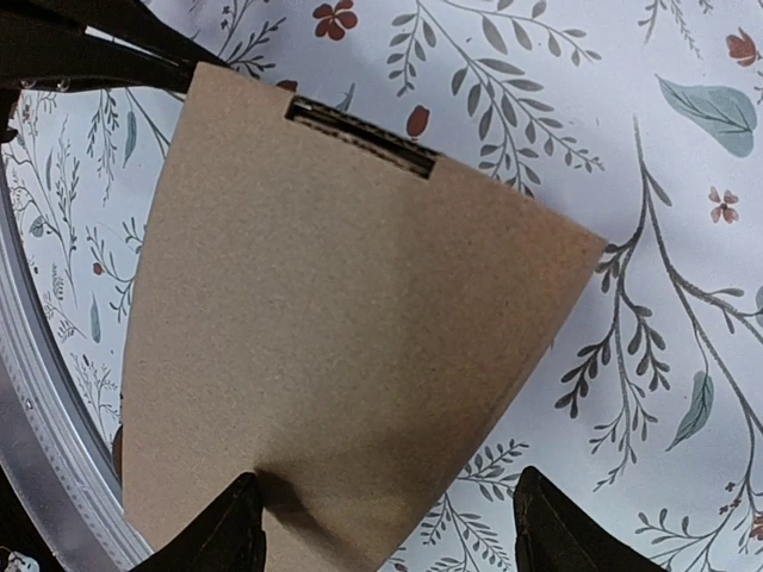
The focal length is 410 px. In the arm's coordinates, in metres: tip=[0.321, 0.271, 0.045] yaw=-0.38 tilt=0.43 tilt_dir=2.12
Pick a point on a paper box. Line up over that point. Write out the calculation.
Paper box: at (351, 298)
Spot straight below the gripper: (388, 493)
Offset right in the picture: about -0.002 m
Offset up in the picture: about 0.053 m
Picture right, in the arm's axes = (cos(yaw), sin(yaw)) = (cos(-0.38), sin(-0.38)) = (0.929, -0.371)
Picture up, in the arm's axes = (-sin(yaw), cos(yaw)) = (0.371, 0.929)
Move = offset right * picture right + offset up * picture up = -0.002 * (0.929, -0.371) + 0.053 * (0.371, 0.929) = (0.018, 0.050) m
Target = tip + move = (0.321, 0.271) + (0.018, 0.050) = (0.339, 0.321) m
Length of the move = sqrt(0.018^2 + 0.050^2) = 0.053 m
Lined up to begin with (within 0.02 m)? 0.053 >= 0.02, so no
